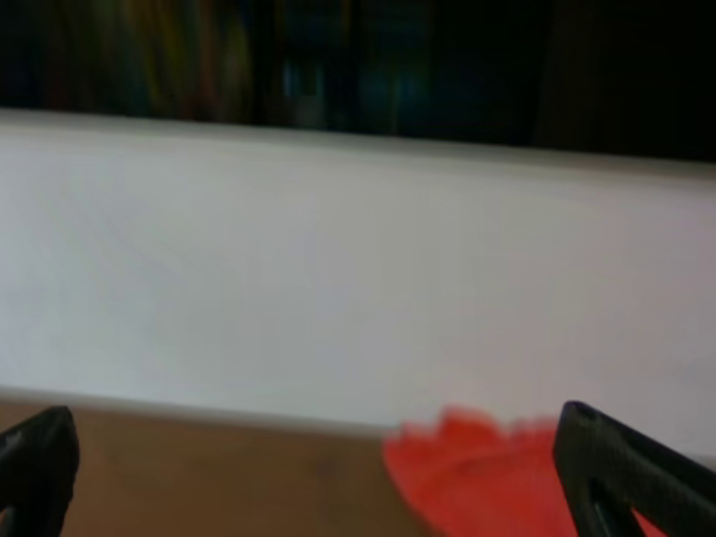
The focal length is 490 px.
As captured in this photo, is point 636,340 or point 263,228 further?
point 636,340

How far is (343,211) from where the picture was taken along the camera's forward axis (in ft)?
1.932

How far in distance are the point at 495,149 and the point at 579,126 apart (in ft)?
0.352

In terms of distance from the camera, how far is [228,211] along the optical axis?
0.584m

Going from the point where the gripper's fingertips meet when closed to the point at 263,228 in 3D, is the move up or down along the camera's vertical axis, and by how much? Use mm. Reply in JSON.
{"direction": "up", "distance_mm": 83}

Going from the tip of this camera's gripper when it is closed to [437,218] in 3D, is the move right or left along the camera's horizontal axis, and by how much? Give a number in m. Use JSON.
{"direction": "right", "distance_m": 0.104}

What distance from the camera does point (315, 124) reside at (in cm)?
60.2

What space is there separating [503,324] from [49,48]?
667mm

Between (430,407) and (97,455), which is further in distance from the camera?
(430,407)

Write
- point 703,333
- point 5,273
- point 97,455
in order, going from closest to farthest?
point 97,455, point 5,273, point 703,333

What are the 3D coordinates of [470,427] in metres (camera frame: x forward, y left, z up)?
(0.659, -0.148, -0.211)

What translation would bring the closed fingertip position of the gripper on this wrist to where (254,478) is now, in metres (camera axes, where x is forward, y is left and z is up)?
(0.456, 0.111, -0.208)

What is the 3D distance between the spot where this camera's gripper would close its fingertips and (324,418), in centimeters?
59.4

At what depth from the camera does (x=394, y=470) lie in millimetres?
583

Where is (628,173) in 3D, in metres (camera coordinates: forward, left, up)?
(0.591, -0.313, 0.110)

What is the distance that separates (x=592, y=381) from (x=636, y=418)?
82 millimetres

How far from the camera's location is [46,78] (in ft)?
1.880

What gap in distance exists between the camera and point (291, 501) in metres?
0.523

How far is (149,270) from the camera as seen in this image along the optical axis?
599 mm

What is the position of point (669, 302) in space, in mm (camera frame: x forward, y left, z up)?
(628, -379, -41)

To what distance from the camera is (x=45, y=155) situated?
55.8 cm

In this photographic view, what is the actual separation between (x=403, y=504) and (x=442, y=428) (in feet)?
0.449

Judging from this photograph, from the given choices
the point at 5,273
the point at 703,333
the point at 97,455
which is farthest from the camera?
the point at 703,333

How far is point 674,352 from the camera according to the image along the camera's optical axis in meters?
0.646

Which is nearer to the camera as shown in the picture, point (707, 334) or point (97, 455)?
point (97, 455)

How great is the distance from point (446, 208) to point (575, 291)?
0.192 metres

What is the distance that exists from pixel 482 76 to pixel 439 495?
1.599 ft
